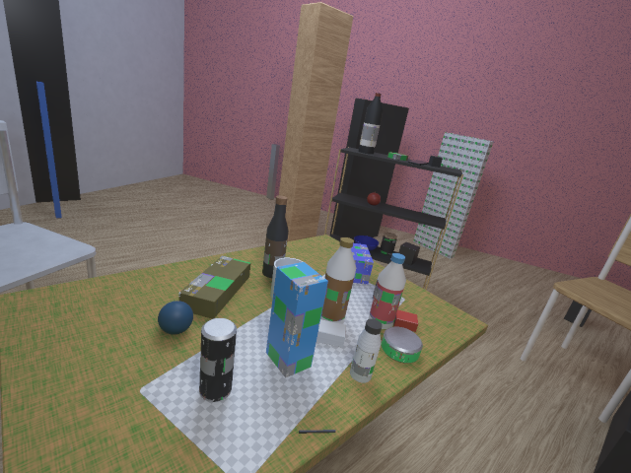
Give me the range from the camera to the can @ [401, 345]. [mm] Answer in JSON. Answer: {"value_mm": 709}
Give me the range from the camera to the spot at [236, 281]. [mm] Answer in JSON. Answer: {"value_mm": 835}
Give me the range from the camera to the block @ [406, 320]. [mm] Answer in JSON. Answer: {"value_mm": 814}
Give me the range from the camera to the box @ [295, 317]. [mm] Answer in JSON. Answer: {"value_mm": 571}
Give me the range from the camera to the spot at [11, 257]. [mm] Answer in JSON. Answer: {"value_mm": 1107}
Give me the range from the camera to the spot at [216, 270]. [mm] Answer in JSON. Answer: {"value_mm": 852}
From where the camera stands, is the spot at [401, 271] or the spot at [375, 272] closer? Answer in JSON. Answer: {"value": "spot at [401, 271]"}
